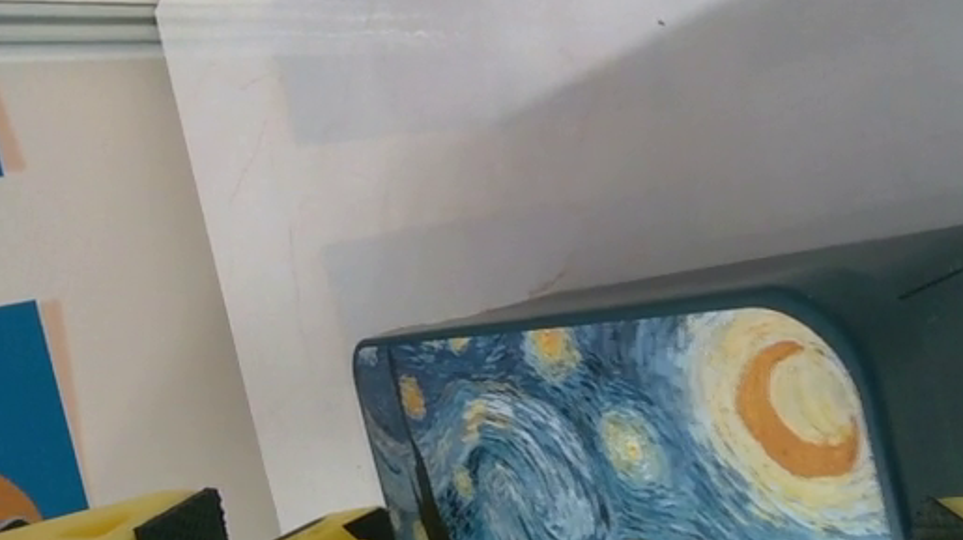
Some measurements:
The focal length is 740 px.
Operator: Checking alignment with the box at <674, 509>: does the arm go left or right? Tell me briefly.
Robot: Right, that's it.
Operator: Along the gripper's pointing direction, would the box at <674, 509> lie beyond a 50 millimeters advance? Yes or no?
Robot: no
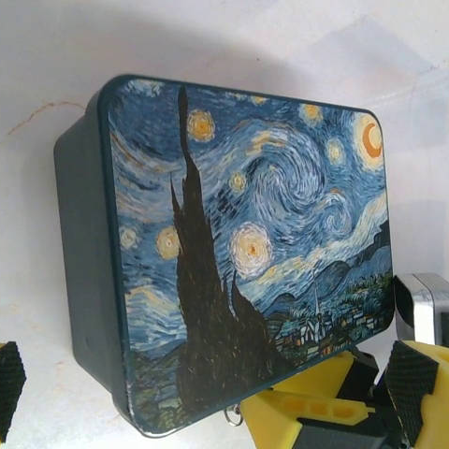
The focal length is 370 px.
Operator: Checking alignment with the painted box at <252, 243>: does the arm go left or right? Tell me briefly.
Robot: Right, that's it.
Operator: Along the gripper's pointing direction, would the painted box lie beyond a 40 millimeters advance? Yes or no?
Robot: yes
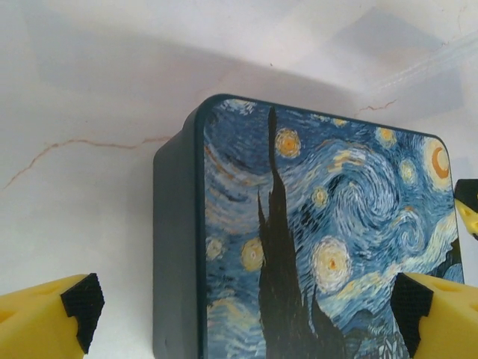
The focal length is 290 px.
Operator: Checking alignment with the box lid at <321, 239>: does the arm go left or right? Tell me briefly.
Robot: Right, that's it.
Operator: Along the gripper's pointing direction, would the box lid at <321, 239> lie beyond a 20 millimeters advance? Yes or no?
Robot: yes
